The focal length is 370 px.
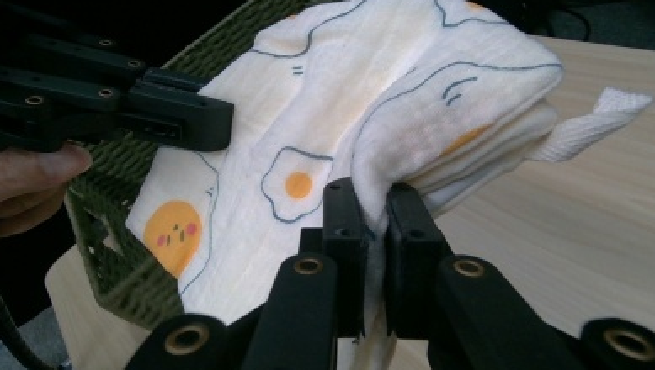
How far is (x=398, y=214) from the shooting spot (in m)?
0.079

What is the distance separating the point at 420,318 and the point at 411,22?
0.283 feet

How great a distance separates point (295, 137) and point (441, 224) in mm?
232

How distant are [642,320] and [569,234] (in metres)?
0.069

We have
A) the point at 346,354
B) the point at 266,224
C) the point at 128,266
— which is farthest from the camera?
the point at 128,266

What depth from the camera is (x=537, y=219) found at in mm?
296

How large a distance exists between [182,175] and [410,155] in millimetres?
121

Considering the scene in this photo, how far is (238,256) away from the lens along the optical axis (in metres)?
0.122

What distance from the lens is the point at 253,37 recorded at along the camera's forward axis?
0.496 meters

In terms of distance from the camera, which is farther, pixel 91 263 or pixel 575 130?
pixel 91 263

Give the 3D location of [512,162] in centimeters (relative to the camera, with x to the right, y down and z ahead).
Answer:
(4.6, -0.6, 9.0)

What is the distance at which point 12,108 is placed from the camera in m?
0.121

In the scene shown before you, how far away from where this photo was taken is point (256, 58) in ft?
0.535

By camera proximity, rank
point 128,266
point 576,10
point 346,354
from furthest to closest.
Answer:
1. point 576,10
2. point 128,266
3. point 346,354

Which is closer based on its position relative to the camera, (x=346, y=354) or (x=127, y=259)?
(x=346, y=354)

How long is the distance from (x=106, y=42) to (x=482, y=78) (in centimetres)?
17.3

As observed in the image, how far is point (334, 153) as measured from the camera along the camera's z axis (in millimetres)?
117

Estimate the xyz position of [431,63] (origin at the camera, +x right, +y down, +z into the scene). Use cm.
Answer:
(2.8, -3.3, 9.7)

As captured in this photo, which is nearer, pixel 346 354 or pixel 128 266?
pixel 346 354

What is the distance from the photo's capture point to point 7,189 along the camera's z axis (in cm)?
13.9

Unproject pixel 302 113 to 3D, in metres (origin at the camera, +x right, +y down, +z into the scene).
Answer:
(-0.009, -0.025, 0.129)

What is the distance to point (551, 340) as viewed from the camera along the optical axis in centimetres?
4.7

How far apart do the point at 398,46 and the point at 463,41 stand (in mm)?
23
